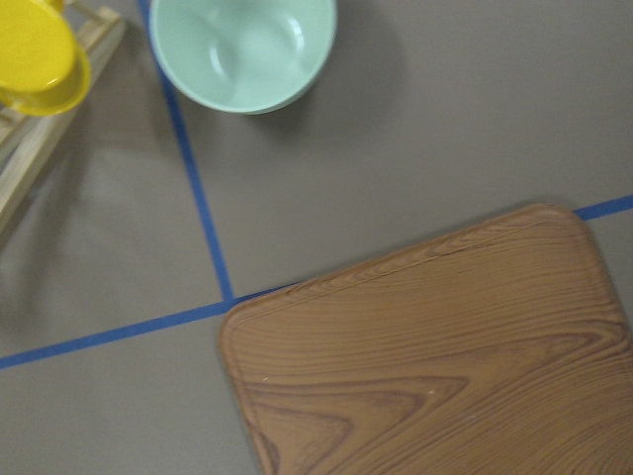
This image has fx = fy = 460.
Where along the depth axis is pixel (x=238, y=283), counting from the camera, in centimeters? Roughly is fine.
38 cm
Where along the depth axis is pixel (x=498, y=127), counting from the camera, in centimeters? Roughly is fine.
36 cm
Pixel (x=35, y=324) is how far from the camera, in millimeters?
407 mm
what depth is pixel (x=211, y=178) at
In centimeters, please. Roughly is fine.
39 cm
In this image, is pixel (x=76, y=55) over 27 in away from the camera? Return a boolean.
false
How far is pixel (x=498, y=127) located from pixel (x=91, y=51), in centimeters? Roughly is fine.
33 cm
